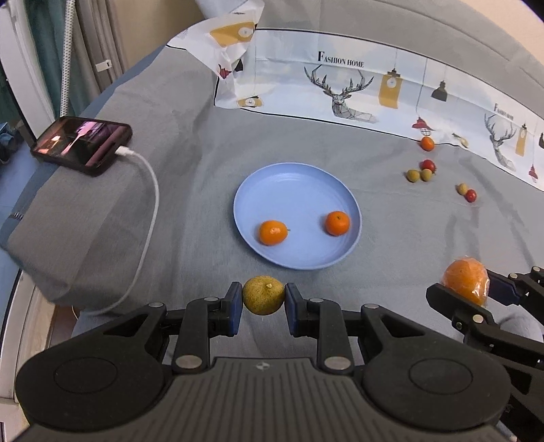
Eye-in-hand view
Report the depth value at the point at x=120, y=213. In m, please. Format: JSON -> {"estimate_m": 0.224}
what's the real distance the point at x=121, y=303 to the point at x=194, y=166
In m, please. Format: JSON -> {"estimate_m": 0.259}
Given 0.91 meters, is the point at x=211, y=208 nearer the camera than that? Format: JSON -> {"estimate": true}
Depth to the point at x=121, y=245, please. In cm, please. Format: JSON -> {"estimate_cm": 22.3}
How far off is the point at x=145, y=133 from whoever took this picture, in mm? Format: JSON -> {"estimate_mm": 274}
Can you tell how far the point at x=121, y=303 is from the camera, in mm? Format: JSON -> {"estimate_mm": 217}
